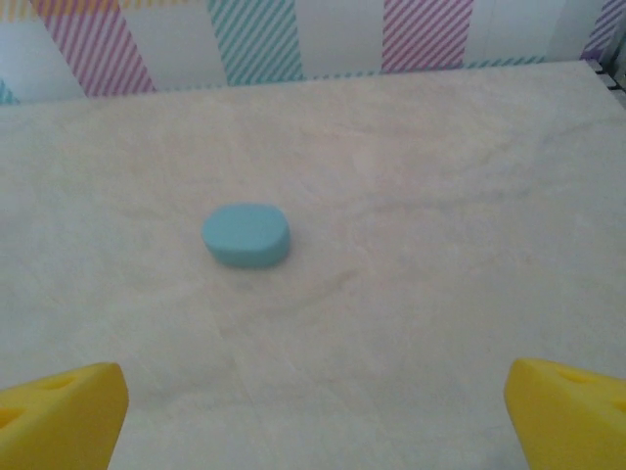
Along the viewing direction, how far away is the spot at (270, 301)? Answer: About 24.8 cm.
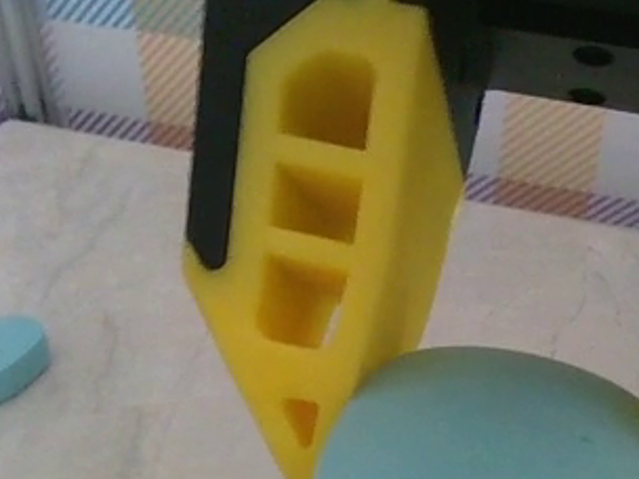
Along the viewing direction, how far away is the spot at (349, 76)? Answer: About 9.8 cm.
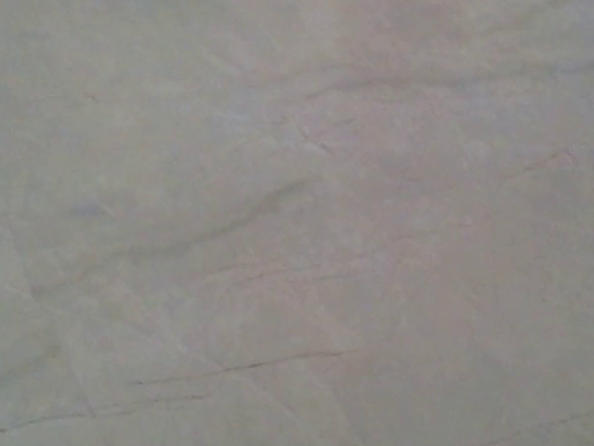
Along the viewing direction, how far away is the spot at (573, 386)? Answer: About 17.4 cm.
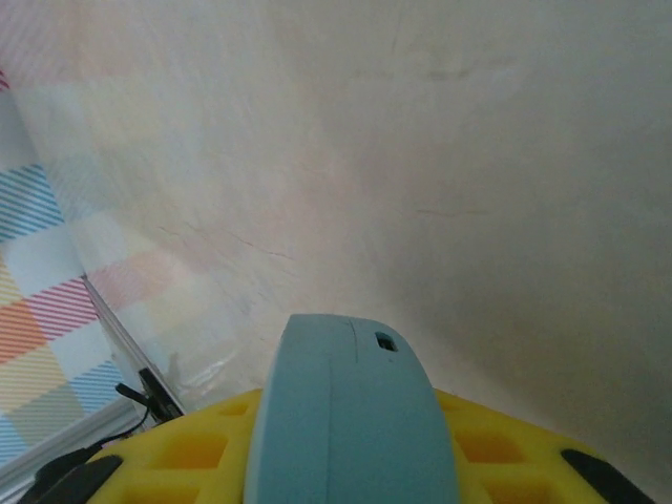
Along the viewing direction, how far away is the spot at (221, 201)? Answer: About 16.1 cm.
